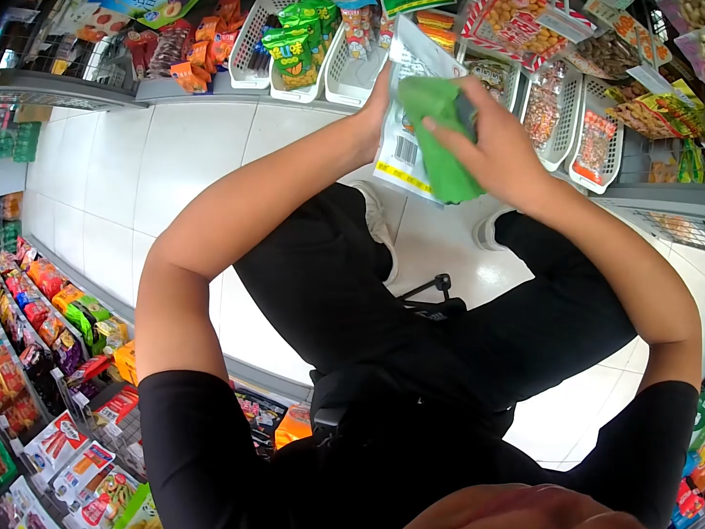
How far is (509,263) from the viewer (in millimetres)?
768

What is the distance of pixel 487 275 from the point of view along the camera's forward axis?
0.765 meters

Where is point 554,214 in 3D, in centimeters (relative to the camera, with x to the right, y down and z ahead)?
(17.4, -4.6, 21.2)

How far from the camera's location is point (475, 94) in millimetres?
207

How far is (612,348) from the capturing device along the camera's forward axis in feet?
0.839

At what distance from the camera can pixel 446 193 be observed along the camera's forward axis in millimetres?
294

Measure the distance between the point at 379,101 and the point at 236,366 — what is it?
0.861 metres

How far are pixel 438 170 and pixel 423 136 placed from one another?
0.130ft

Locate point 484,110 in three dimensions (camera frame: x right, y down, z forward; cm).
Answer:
(10.8, -13.1, 20.7)

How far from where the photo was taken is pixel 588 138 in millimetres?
486

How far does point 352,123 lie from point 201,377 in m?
0.266

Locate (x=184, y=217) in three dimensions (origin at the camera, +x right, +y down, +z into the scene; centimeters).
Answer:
(-15.8, -4.6, 24.5)

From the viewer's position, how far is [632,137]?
46.8 cm

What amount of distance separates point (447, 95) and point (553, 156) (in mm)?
511

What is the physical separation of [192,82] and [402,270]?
78.7 centimetres

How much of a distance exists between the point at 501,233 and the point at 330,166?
0.474 meters

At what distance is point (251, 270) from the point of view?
359 mm

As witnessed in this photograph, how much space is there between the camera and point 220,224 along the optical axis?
9.54 inches
